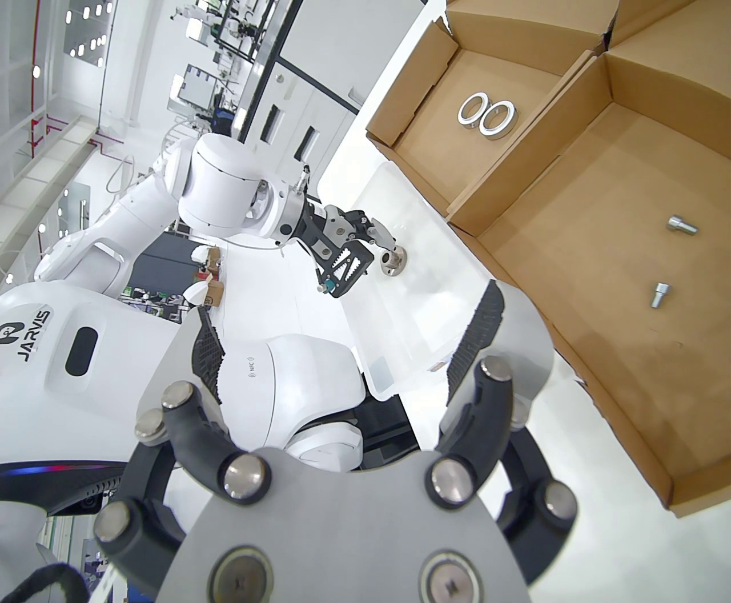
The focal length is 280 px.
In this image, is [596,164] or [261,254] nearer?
[596,164]

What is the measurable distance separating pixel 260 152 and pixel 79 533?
14.054 feet

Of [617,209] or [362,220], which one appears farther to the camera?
[362,220]

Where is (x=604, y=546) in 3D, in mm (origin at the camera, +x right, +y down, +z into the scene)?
(224, 227, 206)

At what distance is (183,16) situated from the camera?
2.534 metres

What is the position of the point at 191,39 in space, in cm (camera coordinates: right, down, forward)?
(-299.6, -470.3, 483.7)

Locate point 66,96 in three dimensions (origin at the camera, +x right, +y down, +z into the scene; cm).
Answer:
(-577.1, -392.5, 503.8)

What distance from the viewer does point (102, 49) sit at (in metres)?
4.660

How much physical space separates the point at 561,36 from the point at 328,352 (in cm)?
57.5

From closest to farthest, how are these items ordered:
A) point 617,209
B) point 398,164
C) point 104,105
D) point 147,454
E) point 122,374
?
point 147,454
point 617,209
point 122,374
point 398,164
point 104,105

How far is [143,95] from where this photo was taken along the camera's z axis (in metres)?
5.357

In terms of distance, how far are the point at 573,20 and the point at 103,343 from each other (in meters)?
0.672

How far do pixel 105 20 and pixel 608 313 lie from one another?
783.3 centimetres

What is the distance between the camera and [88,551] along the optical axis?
246.2cm

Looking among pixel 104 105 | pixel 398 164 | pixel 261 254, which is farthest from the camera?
pixel 104 105

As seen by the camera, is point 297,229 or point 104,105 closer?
point 297,229

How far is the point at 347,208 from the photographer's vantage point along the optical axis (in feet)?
2.258

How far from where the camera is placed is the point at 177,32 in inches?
185.54

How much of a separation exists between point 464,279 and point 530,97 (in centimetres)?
25.9

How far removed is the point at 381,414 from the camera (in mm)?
581

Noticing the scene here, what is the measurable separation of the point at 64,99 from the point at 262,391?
839.1 cm

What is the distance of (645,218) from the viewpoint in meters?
0.232

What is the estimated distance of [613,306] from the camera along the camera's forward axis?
241 millimetres
